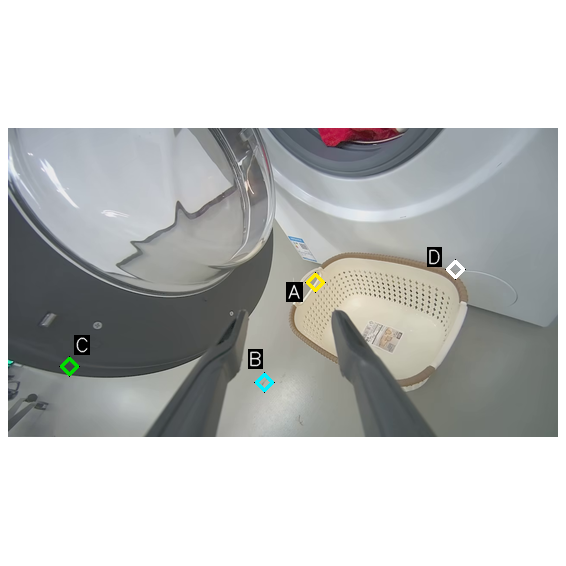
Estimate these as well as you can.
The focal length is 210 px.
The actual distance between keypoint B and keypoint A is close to 31 cm.
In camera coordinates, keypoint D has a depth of 36 cm.
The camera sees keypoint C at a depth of 18 cm.
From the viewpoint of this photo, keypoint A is 52 cm away.
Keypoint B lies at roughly 57 cm from the camera.
